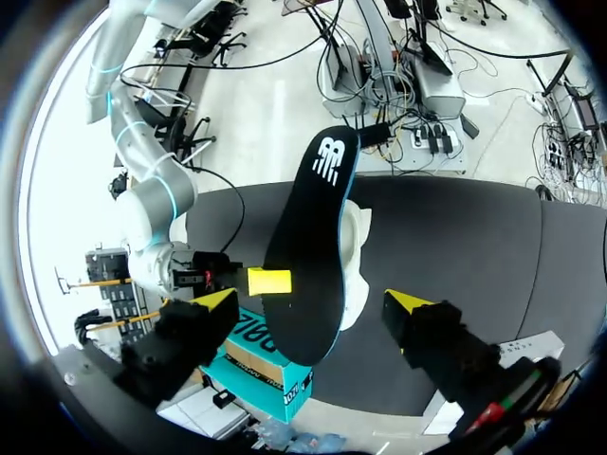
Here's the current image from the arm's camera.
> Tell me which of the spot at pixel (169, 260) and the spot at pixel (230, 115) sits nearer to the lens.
It's the spot at pixel (169, 260).
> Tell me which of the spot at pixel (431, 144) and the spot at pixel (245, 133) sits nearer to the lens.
It's the spot at pixel (431, 144).
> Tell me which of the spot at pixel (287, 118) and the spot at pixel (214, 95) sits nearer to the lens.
It's the spot at pixel (287, 118).
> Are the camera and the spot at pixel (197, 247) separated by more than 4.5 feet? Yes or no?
No.
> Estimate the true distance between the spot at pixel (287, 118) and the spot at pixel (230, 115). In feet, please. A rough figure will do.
Just about 3 feet.
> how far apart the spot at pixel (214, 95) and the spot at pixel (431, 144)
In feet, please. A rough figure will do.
About 8 feet apart.
